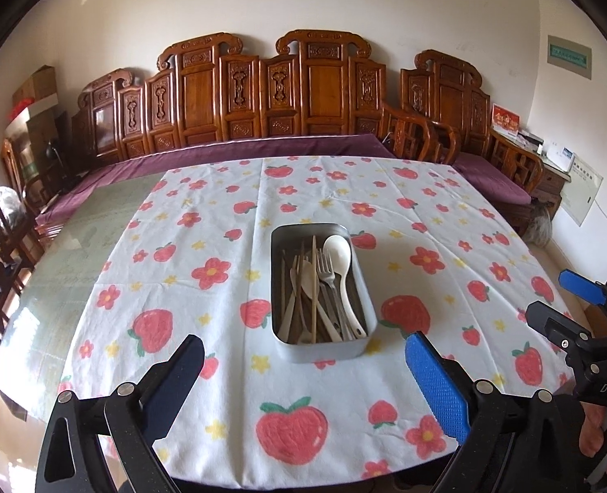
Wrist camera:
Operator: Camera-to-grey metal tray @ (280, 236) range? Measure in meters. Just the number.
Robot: 0.412
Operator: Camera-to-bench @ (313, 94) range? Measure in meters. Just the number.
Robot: 1.210
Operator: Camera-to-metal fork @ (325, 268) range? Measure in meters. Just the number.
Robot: 0.396
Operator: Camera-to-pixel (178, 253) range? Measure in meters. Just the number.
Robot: 0.439
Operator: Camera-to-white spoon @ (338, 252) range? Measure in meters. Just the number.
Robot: 0.400
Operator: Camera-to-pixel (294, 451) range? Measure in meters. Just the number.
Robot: 0.206
